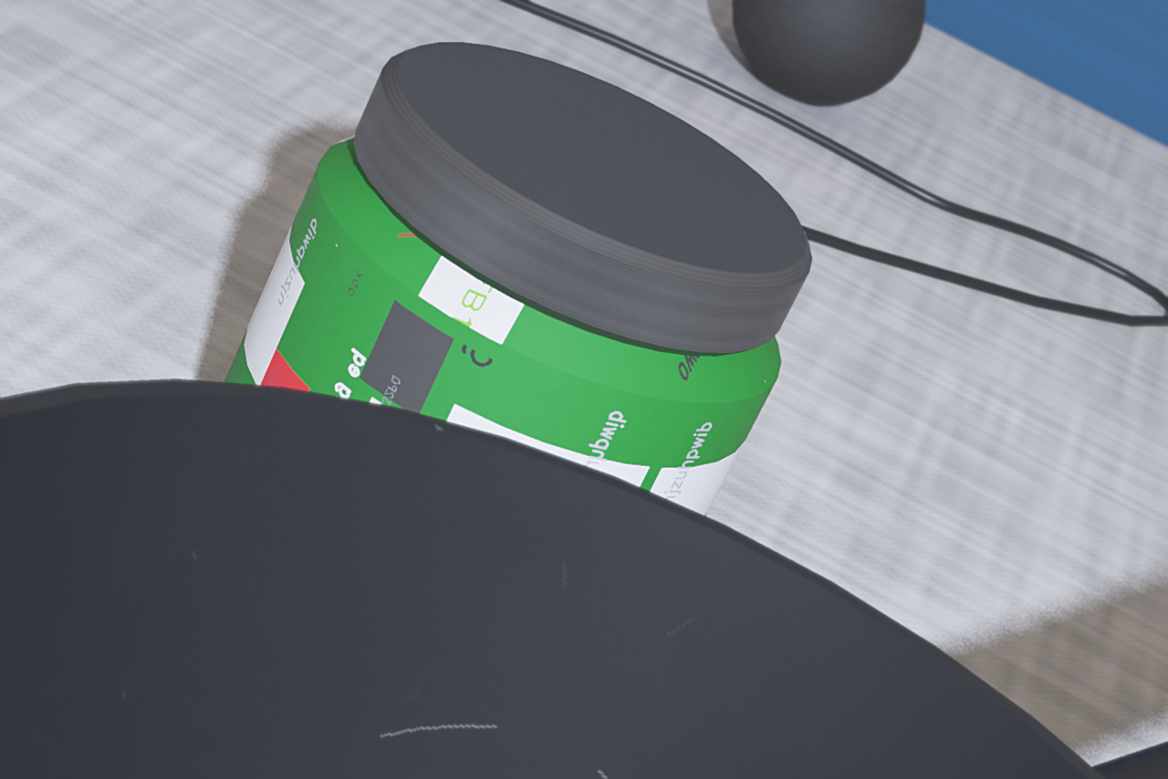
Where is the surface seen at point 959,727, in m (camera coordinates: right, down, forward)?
(0.045, 0.041, 0.359)

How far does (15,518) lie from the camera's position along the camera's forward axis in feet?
1.073

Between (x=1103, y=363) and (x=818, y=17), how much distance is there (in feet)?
0.438

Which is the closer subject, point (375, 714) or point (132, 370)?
point (375, 714)

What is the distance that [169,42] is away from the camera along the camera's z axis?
705 millimetres

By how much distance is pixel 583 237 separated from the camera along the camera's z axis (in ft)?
1.418

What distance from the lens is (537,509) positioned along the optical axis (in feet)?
1.193

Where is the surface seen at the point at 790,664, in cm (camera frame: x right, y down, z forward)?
(2.5, 3.4, 36.7)

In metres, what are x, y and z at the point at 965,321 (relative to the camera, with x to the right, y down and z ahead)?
(0.099, -0.018, 0.774)

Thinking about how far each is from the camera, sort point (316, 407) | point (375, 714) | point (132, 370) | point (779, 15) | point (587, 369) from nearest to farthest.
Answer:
point (316, 407) → point (375, 714) → point (587, 369) → point (132, 370) → point (779, 15)

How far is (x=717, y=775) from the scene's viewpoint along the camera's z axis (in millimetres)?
374

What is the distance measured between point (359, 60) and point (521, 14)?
102 millimetres

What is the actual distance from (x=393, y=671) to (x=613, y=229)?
0.092m

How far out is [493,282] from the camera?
43.7 centimetres

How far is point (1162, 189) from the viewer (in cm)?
97.1

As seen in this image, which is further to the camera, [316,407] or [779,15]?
[779,15]

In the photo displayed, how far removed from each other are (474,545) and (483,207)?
83mm

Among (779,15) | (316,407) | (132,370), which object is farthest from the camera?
(779,15)

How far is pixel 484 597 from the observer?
368mm

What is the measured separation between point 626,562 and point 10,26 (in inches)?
13.73

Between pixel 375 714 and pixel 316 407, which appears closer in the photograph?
pixel 316 407

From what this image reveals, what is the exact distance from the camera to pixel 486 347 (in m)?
0.436

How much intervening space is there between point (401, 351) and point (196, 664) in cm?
9.1
